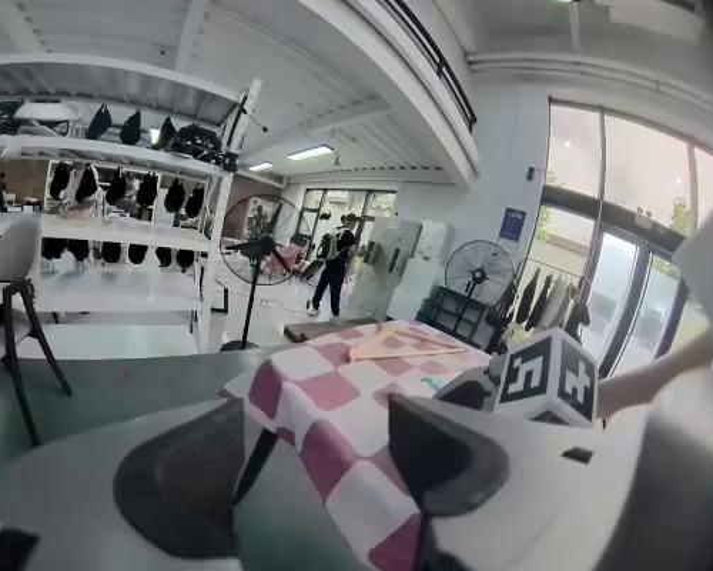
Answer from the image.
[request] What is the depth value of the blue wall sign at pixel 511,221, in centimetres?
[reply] I'd estimate 283.1 cm.
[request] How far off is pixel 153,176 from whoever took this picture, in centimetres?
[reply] Approximately 97.8 cm.
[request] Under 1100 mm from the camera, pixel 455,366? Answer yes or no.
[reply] yes
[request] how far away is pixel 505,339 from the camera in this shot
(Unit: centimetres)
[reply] The depth is 257.9 cm.
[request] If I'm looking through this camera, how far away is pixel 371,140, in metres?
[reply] Estimated at 3.071 m.
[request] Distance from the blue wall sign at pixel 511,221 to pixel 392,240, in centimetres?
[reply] They're about 181.4 cm apart.
